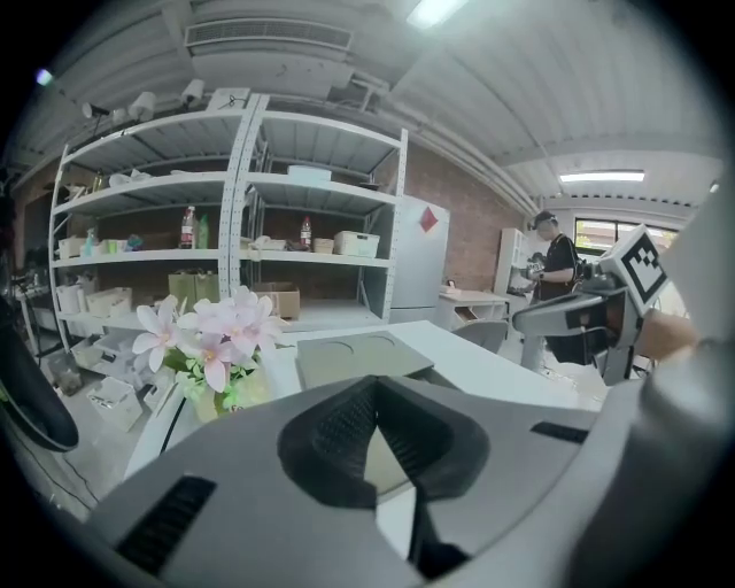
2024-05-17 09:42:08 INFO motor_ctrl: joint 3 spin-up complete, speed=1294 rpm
Question: how far between the spot at pixel 318,200 and the lid at pixel 350,356
Use centimeters. Round it.
Answer: About 117cm apart.

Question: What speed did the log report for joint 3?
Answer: The log reported a speed of 1294 rpm.

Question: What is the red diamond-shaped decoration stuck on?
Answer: The tall grey fridge

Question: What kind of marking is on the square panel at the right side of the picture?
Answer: It has a black and white blocky pattern, like a fiducial marker.

Question: From this vantage point, how far off is the spot at pixel 489,177? Use centimeters. Round it.
Answer: That's 205cm.

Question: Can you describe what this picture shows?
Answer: A wide-angle view over a robot gripper shows a white table with pink flowers and a flat greyish object, with metal shelves, a fridge and a standing person in the room behind.

